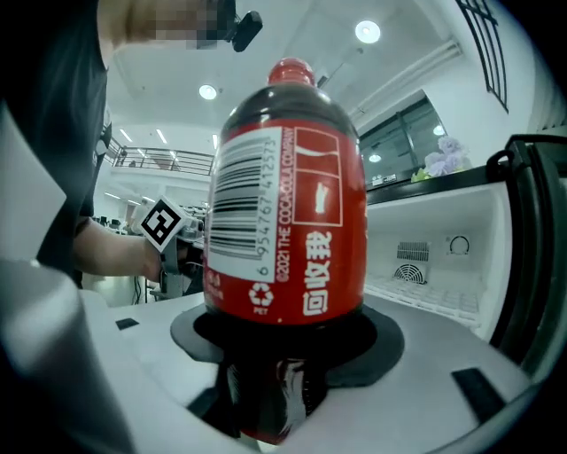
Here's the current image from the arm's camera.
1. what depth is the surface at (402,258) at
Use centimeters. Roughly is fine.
30
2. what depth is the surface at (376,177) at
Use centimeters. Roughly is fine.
308
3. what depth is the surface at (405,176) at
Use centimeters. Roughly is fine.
233
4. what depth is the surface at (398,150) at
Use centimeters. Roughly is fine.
246
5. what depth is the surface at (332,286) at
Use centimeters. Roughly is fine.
5
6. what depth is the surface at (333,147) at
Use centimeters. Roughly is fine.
6
